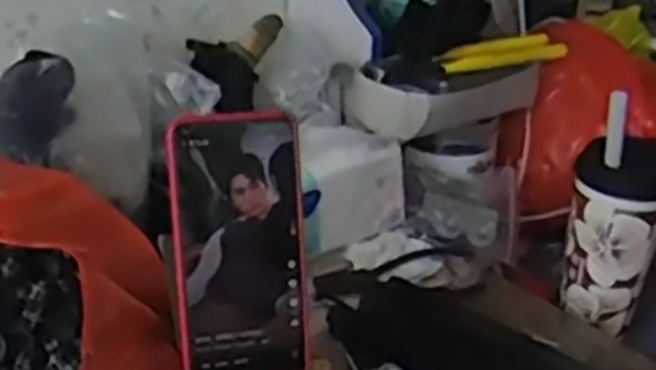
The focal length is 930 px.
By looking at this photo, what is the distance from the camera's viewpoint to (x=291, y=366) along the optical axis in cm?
56.7

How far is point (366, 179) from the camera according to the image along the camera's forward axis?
82.0 centimetres

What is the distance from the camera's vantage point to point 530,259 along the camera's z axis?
101.1 cm

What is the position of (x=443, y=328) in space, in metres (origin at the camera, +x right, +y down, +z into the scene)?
(0.091, 0.113, 0.724)

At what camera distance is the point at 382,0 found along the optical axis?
1002 mm

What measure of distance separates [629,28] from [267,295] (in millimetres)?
763

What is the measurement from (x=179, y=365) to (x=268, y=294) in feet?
0.224

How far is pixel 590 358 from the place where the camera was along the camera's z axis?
0.750 metres

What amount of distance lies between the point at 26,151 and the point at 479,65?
43.4cm

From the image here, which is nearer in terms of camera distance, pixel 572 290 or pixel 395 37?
pixel 572 290

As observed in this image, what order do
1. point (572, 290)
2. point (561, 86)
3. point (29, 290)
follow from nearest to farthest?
point (29, 290) < point (572, 290) < point (561, 86)

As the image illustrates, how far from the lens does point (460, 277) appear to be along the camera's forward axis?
86.0 centimetres

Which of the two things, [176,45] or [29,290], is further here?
[176,45]

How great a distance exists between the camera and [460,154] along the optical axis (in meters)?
0.912

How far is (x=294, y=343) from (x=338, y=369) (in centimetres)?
11.2

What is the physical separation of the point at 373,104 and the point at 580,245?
230mm

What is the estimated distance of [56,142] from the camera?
28.49 inches

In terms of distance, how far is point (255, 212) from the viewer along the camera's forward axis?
21.59 inches

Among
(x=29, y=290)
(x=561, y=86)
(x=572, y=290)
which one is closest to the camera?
(x=29, y=290)

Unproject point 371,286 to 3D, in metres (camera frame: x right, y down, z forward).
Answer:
(0.038, 0.088, 0.803)

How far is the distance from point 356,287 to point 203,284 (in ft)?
0.913

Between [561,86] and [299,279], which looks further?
[561,86]

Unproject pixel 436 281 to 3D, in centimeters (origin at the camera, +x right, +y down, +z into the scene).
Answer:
(9.8, 8.7, 83.7)
